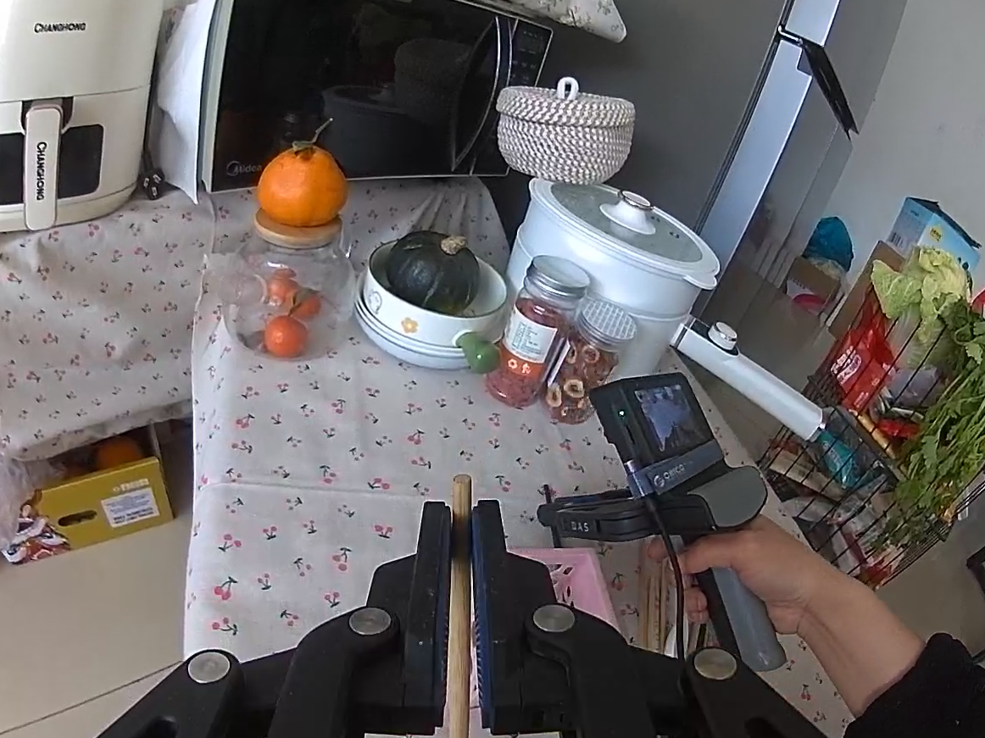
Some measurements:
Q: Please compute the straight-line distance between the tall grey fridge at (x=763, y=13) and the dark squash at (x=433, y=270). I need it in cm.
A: 63.8 cm
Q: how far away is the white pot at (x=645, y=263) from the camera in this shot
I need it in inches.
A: 18.5 in
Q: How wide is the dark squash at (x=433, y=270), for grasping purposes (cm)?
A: 9.7 cm
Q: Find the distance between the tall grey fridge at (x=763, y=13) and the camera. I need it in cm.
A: 52.0 cm
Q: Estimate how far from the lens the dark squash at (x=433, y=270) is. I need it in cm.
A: 50.5 cm
